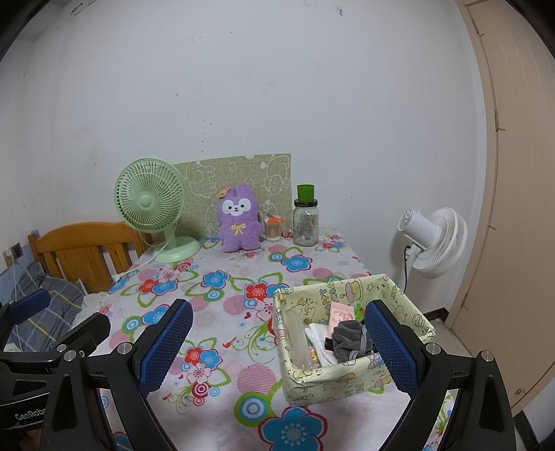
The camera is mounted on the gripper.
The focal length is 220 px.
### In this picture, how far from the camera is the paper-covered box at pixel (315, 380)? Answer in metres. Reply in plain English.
About 0.175 metres from the camera.

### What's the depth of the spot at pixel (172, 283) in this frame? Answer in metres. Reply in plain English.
The depth is 0.508 metres.

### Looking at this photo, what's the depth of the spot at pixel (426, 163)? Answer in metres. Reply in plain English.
It's 0.757 metres away.

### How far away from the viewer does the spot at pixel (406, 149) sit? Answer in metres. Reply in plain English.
That's 0.737 metres.

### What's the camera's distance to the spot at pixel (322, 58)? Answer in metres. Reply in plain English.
About 0.609 metres from the camera.

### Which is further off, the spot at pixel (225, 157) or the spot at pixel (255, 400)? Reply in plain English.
I think the spot at pixel (225, 157).

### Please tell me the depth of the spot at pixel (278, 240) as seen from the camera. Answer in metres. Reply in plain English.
0.731 metres from the camera.

